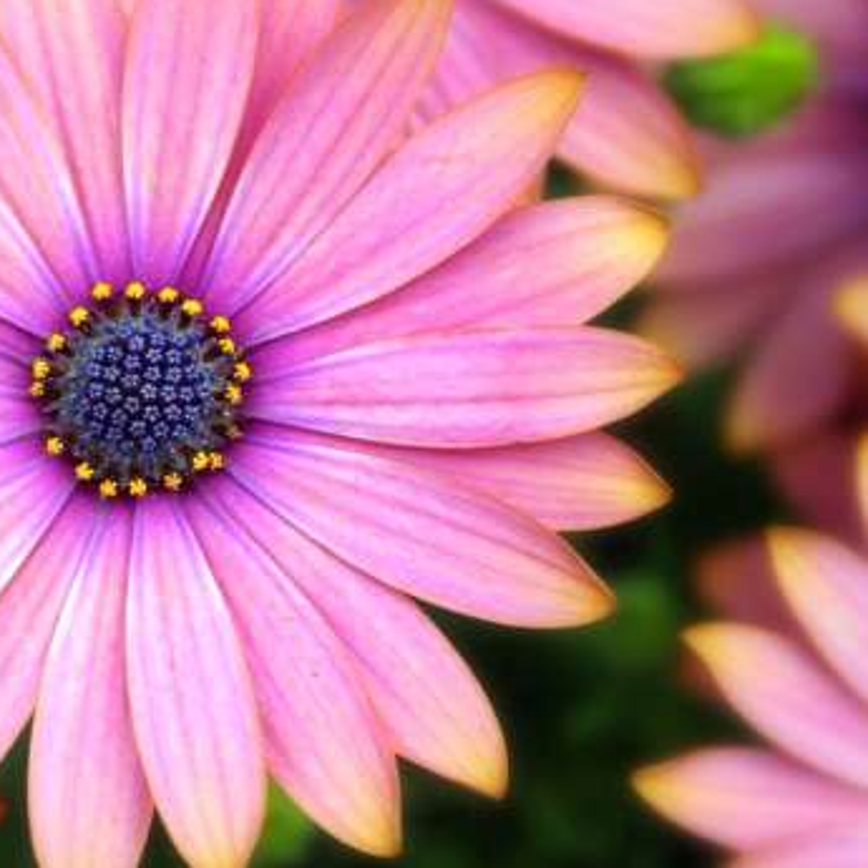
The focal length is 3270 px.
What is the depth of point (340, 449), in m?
0.191
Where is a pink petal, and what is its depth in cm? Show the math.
Location: (469, 388)
Edges: (252, 398), (675, 373)
Size in pixels = √((675 − 252)² + (398 − 373)²) = 424 px
Physical size ≈ 2.4 cm
Distance = focal length × physical size / size in pixels = 3270 × 2.4 / 424 = 18.5 cm
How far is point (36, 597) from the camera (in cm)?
18.7
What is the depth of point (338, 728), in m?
0.181
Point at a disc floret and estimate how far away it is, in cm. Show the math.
Location: (139, 391)
Edges: (79, 481), (200, 300)
Size in pixels = √((200 − 79)² + (481 − 300)²) = 218 px
Physical size ≈ 1.3 cm
Distance = focal length × physical size / size in pixels = 3270 × 1.3 / 218 = 19.5 cm
